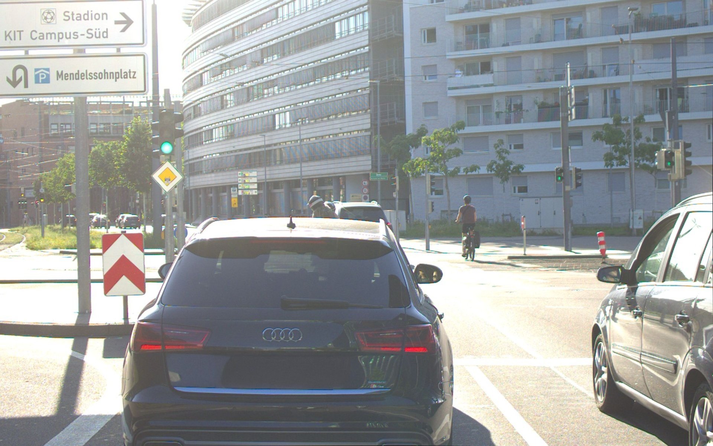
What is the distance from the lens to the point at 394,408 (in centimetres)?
623

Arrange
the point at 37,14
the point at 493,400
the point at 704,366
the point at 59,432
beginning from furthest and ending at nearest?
the point at 37,14
the point at 493,400
the point at 59,432
the point at 704,366

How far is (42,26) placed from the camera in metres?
16.5

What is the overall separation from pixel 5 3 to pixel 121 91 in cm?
187

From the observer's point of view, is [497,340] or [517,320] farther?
[517,320]

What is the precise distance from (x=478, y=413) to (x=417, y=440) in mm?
3203

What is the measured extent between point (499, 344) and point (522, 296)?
6665mm

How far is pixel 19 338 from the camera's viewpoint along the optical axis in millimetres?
14939

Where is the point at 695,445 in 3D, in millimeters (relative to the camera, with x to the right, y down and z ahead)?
(2179, 1435, 8125)

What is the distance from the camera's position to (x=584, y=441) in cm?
825

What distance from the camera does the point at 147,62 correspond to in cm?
1645

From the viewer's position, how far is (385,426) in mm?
6295

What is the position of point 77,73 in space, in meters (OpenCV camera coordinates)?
(-3.58, -1.86, 16.48)

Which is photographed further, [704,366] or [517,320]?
[517,320]

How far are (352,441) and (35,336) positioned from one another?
31.7 feet

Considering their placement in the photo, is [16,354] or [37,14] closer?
[16,354]

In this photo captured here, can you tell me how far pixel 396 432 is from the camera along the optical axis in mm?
6350

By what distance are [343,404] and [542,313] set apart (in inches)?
460

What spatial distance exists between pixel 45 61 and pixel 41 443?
916 cm

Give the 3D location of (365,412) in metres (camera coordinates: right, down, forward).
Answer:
(0.06, 0.94, 6.17)

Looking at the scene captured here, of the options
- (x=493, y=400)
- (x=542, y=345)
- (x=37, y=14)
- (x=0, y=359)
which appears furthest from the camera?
(x=37, y=14)

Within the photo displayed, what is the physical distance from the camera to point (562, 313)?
57.3 feet

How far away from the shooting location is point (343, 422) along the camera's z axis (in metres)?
6.19
